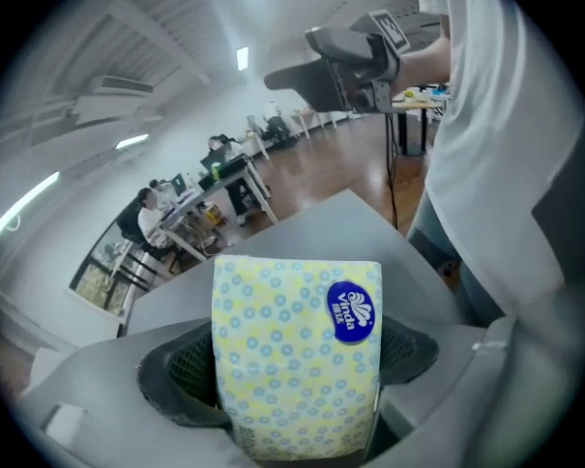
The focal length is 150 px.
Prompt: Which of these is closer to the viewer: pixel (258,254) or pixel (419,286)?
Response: Pixel (419,286).

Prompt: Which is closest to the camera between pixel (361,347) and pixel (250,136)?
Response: Pixel (361,347).

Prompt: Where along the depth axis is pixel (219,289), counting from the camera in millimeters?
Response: Approx. 73 mm.

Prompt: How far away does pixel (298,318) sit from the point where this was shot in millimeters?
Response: Approx. 68 mm.

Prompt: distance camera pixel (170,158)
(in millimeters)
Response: Approx. 3107 mm.

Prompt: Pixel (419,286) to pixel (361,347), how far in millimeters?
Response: Approx. 247 mm.

